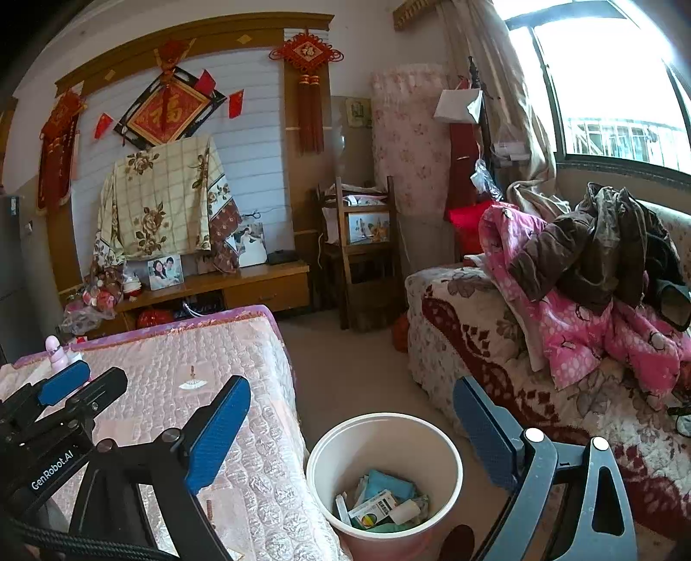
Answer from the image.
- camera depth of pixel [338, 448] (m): 0.5
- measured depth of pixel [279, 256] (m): 1.8
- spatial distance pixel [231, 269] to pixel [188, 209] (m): 0.5
